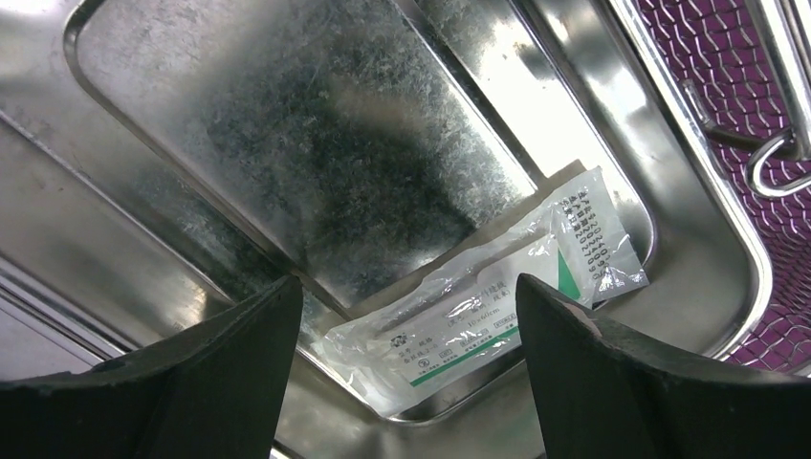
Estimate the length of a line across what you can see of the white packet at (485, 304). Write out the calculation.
True size ~ 12.4 cm
Endpoints: (351, 388), (618, 222)
Apparent size = sqrt((618 - 351)**2 + (388 - 222)**2) = 314 px
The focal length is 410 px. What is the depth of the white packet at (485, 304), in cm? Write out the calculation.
Depth = focal length * true size / apparent size = 410 * 12.4 / 314 = 16.2 cm
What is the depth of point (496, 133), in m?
0.140
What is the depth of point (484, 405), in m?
0.177
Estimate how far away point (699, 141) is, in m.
0.104
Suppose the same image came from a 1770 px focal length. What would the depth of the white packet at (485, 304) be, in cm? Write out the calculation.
Depth = focal length * true size / apparent size = 1770 * 12.4 / 314 = 69.9 cm
